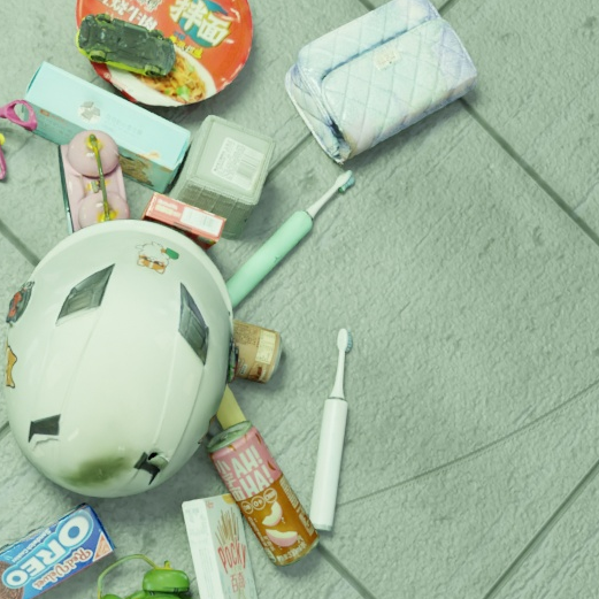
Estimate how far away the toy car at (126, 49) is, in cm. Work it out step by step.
Opposite edges: (78, 32), (175, 59)
True span across the line of sight ≈ 10.5 cm
Apparent span = sqrt((175 - 78)^2 + (59 - 32)^2) = 101 px
Focal length ≈ 1050 px
Distance from the camera = focal length * true span / apparent span = 1050 * 10.5 / 101 = 109.2 cm
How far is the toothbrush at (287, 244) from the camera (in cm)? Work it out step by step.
Opposite edges: (352, 170), (229, 297)
True span across the line of sight ≈ 19.5 cm
Apparent span = sqrt((352 - 229)^2 + (297 - 170)^2) = 177 px
Distance from the camera = focal length * true span / apparent span = 1050 * 19.5 / 177 = 115.7 cm
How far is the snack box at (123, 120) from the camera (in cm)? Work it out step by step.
Opposite edges: (25, 90), (181, 164)
True span across the line of sight ≈ 18.3 cm
Apparent span = sqrt((181 - 25)^2 + (164 - 90)^2) = 173 px
Distance from the camera = focal length * true span / apparent span = 1050 * 18.3 / 173 = 111.1 cm
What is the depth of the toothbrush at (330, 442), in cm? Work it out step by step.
Opposite edges: (345, 328), (319, 530)
True span across the line of sight ≈ 22.1 cm
Apparent span = sqrt((345 - 319)^2 + (530 - 328)^2) = 204 px
Distance from the camera = focal length * true span / apparent span = 1050 * 22.1 / 204 = 113.8 cm
